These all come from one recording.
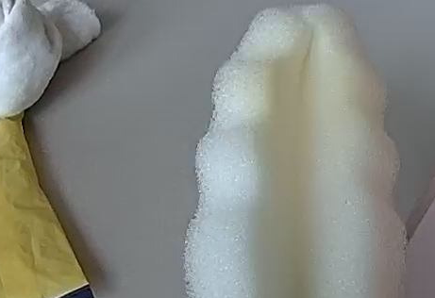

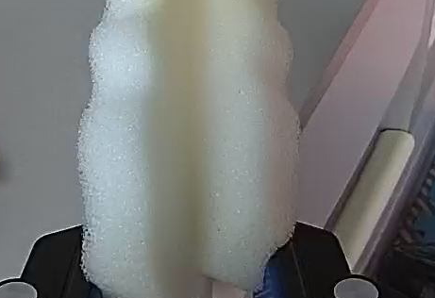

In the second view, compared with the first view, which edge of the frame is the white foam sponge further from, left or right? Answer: right
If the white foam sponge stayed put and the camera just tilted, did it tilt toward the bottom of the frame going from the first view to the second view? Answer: yes
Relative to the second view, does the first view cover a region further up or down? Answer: up
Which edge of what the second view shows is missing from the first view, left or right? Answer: right
